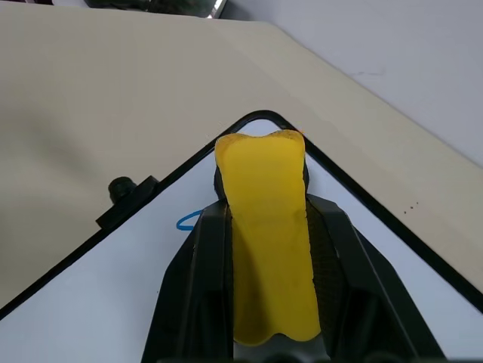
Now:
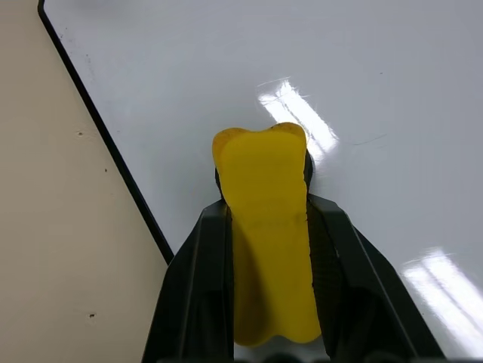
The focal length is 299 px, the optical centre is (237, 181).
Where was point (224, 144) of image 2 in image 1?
moved
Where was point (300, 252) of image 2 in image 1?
moved
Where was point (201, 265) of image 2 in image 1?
on the gripper
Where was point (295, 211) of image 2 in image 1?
moved
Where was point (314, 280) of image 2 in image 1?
on the gripper
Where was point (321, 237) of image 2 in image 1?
on the gripper
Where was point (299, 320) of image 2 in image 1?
moved
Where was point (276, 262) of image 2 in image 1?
moved
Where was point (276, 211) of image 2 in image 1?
moved
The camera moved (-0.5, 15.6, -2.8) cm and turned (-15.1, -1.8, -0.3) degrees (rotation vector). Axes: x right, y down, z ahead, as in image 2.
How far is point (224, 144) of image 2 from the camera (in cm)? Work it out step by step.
Same point in image 1: it moved, so can't triangulate
Depth ≈ 9.9 cm
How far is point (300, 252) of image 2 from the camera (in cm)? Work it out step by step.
Same point in image 1: it moved, so can't triangulate
Depth ≈ 8.8 cm
